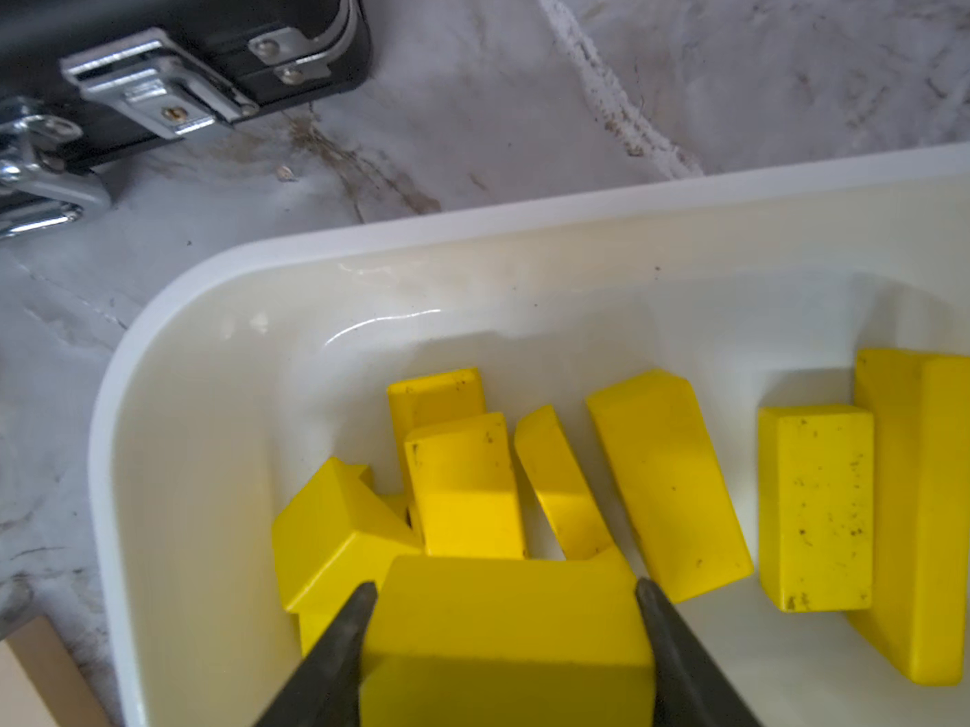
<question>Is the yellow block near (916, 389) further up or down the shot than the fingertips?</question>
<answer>Up.</answer>
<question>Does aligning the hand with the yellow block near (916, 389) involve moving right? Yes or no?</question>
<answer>Yes.</answer>
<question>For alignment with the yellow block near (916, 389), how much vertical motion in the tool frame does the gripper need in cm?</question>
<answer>1.8 up</answer>
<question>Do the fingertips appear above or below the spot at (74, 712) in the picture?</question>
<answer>Above.</answer>
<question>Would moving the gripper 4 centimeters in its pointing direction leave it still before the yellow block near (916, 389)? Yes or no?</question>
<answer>Yes.</answer>
